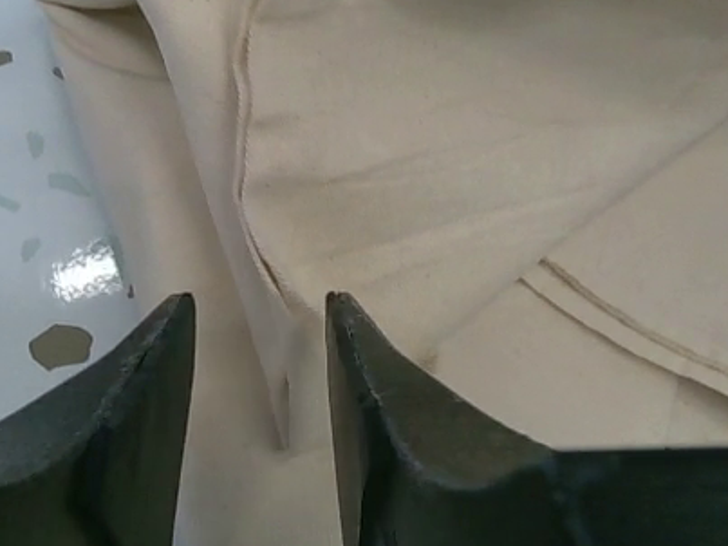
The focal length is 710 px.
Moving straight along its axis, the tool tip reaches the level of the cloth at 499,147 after 6.2 centimetres.
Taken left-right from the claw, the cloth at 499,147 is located 6.5 centimetres right.
